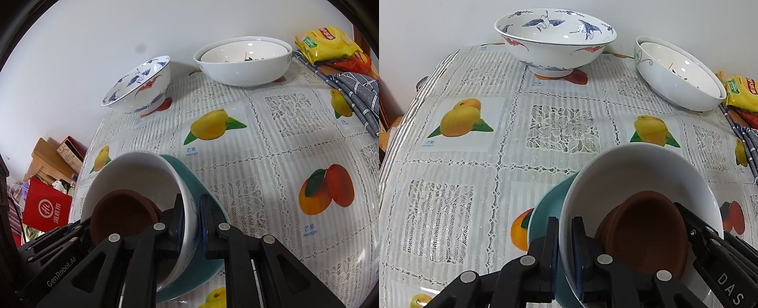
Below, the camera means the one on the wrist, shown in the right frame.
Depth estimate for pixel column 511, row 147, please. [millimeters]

198 mm

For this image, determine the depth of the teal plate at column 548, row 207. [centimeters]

12.9 cm

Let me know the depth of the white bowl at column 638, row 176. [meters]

0.140 m

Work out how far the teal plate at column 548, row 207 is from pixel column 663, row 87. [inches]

10.0 in

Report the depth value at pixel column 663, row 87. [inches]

10.3 in

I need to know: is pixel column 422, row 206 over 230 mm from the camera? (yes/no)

no

